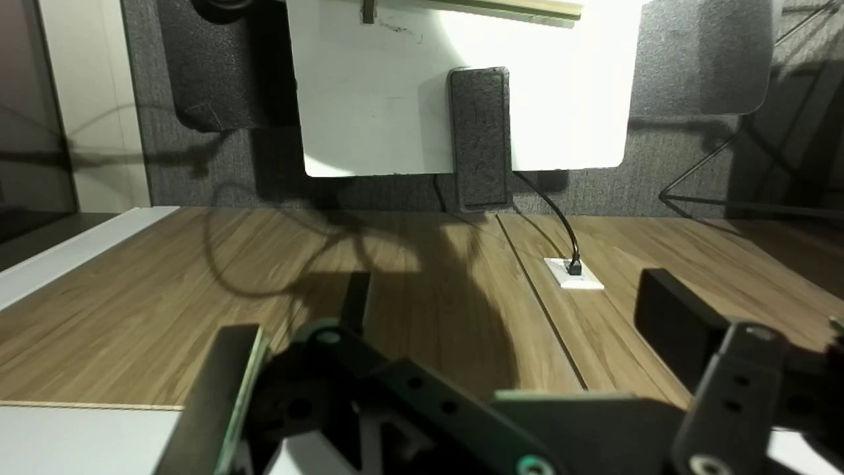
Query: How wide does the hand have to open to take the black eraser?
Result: 5.2 cm
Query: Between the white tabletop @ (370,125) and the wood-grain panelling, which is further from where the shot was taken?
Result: The wood-grain panelling
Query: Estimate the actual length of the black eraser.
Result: 12.6 cm
